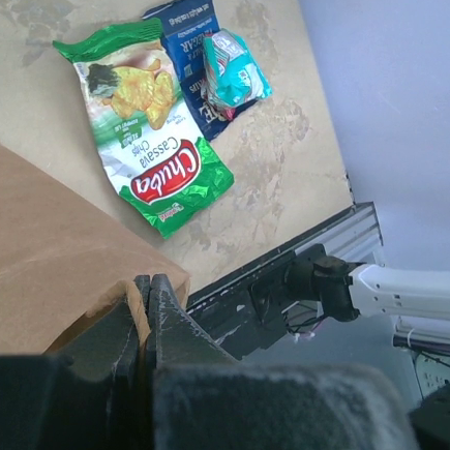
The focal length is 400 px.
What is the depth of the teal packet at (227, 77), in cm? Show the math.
Physical size ≈ 11.4 cm
Opposite edges: (204, 36), (243, 104)
Size in pixels = √((243 - 204)² + (104 - 36)²) = 78 px
Distance = focal length × physical size / size in pixels = 400 × 11.4 / 78 = 58.5 cm
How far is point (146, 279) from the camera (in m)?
0.14
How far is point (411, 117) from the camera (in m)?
0.74
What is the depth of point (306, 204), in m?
0.76
